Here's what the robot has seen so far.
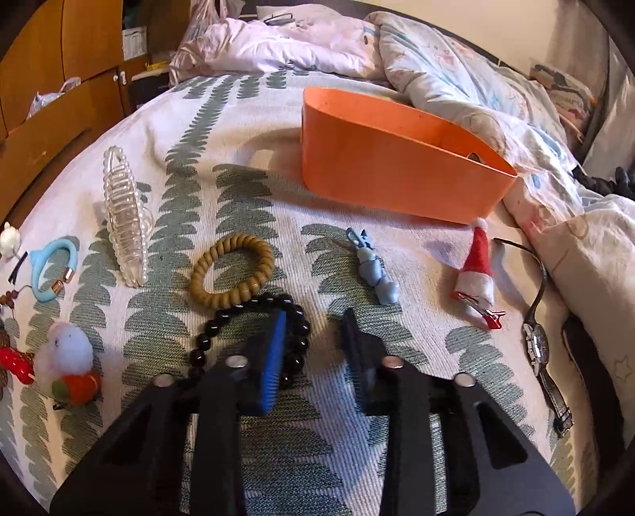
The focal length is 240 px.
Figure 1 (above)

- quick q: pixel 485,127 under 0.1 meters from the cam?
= No.
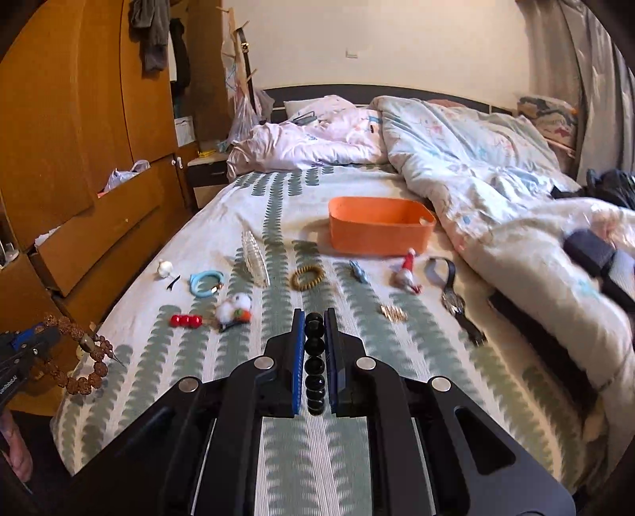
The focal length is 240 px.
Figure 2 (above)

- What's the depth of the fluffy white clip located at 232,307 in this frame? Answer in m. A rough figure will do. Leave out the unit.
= 0.33
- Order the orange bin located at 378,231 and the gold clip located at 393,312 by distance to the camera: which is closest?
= gold clip
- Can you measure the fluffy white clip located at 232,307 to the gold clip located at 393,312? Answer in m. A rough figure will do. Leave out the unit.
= 0.22
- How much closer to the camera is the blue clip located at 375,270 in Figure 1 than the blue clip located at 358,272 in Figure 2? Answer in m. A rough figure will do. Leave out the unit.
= 0.25
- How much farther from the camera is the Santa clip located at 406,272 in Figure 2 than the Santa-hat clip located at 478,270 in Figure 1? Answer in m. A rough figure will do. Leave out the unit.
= 0.23
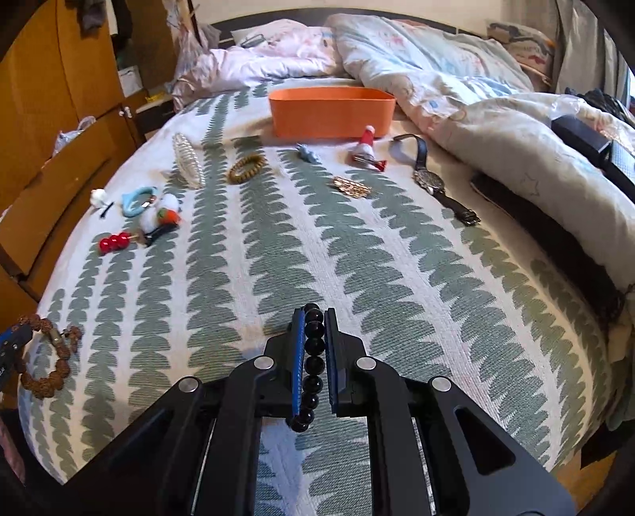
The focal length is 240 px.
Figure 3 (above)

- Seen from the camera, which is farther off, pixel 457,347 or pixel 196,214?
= pixel 196,214
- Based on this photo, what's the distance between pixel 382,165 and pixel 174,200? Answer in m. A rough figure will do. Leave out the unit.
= 0.26
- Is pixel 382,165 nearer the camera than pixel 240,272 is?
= No.
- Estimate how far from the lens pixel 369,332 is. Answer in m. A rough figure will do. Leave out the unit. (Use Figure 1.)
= 0.12
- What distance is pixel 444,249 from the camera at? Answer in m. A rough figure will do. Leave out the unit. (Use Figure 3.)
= 0.20
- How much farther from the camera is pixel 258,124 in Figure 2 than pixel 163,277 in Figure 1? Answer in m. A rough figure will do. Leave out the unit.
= 1.20
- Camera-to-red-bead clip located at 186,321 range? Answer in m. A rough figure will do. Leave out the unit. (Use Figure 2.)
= 0.33
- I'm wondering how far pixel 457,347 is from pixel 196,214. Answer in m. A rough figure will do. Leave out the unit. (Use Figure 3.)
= 0.30
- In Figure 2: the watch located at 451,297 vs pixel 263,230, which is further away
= pixel 263,230
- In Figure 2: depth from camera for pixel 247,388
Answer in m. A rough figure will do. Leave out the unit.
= 0.06
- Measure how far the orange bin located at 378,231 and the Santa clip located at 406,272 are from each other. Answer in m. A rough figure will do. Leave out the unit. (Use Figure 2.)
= 0.09
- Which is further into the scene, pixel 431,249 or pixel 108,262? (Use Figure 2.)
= pixel 108,262
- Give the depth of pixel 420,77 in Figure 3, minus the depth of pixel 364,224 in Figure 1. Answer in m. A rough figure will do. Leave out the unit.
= 0.21
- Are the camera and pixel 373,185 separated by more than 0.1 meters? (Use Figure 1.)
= Yes.
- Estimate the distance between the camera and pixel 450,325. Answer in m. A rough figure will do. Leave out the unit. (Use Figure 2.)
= 0.29
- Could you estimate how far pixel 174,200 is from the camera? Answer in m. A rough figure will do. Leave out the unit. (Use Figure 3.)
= 0.25
